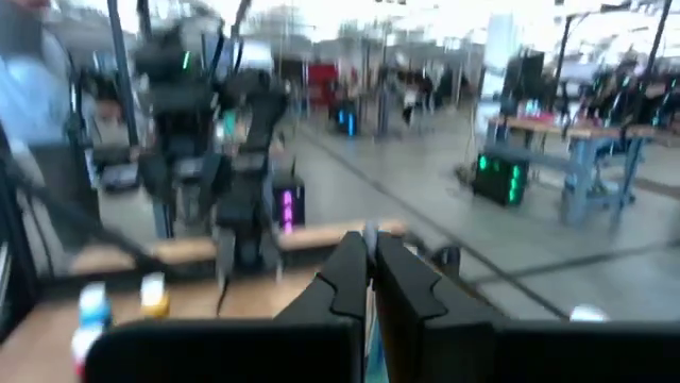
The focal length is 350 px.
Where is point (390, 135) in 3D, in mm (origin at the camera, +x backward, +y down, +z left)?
(-5627, -866, -847)

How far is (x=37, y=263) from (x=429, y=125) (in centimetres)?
544.8

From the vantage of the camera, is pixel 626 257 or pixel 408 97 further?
pixel 408 97

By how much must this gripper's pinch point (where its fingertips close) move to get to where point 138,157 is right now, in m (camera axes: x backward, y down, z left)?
(-0.265, -0.052, 0.228)

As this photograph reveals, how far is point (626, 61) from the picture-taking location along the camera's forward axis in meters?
3.070

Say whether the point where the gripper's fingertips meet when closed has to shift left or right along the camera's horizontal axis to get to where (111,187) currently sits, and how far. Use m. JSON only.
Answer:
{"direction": "left", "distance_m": 0.263}

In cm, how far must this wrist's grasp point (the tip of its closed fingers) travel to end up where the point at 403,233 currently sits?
71.0

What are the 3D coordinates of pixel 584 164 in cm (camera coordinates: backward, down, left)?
(-287.2, -20.5, -206.8)

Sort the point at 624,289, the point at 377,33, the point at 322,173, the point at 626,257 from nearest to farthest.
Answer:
the point at 624,289 → the point at 626,257 → the point at 322,173 → the point at 377,33

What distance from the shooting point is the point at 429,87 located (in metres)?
5.357

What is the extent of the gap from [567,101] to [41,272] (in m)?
3.807

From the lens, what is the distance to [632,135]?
282.4 centimetres

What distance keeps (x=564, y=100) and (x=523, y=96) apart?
38.6cm

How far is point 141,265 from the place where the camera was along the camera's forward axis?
0.656 m

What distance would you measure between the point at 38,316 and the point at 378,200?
3034mm

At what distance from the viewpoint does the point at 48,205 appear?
53.0cm

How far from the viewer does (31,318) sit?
0.535m

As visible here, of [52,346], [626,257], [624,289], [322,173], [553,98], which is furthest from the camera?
[322,173]

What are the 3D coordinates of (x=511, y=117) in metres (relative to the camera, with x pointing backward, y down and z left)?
(-3.452, -0.716, -1.740)

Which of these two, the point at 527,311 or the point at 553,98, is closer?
the point at 527,311

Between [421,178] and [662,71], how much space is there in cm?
232.8

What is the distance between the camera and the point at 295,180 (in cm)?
243.1

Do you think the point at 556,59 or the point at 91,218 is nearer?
the point at 91,218

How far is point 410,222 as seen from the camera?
2.955 meters

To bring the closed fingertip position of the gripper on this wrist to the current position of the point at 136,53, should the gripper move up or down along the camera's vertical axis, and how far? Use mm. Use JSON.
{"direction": "up", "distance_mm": 174}

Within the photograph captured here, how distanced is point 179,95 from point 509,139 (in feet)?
12.529

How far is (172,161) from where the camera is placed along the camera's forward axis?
39.0 centimetres
